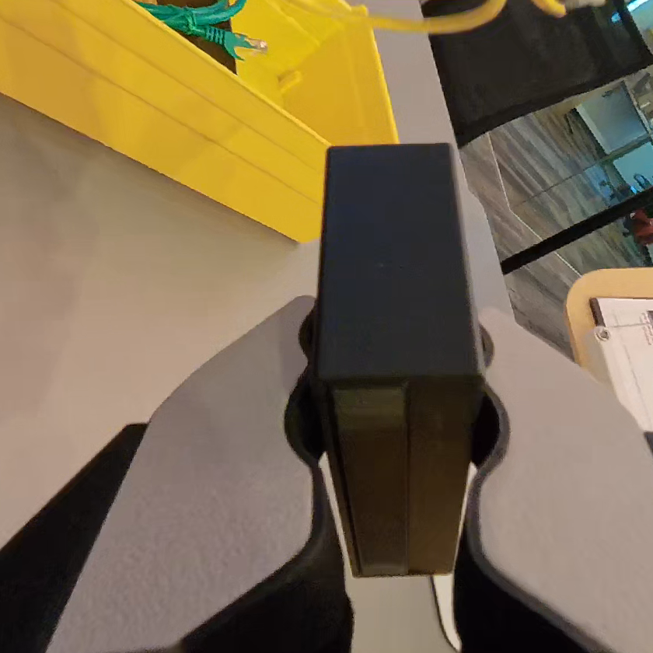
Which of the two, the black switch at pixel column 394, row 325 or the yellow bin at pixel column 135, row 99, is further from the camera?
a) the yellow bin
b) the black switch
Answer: a)
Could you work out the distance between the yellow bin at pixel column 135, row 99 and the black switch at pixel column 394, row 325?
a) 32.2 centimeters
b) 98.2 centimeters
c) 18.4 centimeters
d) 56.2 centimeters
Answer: a)
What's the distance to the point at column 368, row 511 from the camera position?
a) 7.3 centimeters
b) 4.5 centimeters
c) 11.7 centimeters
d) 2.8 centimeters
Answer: c)
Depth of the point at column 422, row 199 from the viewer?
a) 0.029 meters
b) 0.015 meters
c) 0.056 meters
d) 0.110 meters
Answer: d)
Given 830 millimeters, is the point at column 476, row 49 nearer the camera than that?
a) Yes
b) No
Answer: b)
